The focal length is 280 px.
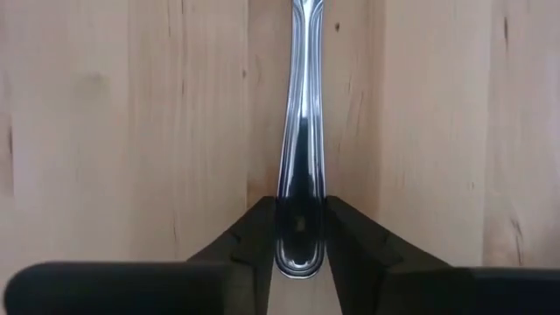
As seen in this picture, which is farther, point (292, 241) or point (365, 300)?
point (292, 241)

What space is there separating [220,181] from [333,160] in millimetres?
37

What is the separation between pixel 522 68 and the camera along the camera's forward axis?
0.307ft

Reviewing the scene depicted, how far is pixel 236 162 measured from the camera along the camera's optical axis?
9.2 cm

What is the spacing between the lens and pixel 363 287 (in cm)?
6.9

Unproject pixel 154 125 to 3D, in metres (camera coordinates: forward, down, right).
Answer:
(0.090, -0.011, -0.039)

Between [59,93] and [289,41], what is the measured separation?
2.96 inches

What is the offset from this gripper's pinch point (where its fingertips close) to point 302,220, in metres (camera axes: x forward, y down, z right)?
(-0.016, 0.002, -0.002)

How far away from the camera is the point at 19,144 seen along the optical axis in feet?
0.299

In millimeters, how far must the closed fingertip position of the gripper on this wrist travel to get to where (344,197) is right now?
21

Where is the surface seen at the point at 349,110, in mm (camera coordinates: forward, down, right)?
(91, -16, 23)

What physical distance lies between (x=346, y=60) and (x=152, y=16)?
0.210 feet

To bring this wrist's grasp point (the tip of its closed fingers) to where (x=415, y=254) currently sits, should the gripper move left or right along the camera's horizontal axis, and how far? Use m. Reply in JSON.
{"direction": "right", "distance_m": 0.021}

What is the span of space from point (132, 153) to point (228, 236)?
45 millimetres

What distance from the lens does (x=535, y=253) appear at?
0.097 metres

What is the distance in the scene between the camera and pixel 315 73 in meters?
0.089

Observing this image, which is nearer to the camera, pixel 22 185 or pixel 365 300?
pixel 365 300

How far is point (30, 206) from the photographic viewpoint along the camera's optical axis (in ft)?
0.302

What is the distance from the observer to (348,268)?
7.8cm

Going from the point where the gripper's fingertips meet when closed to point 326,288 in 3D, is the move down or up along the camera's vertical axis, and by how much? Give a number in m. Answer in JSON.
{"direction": "down", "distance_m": 0.025}

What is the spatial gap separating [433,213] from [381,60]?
5.4cm

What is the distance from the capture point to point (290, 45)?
90mm

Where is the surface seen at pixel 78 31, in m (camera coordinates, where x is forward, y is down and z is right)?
(0.091, -0.041, -0.064)

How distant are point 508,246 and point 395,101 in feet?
0.212
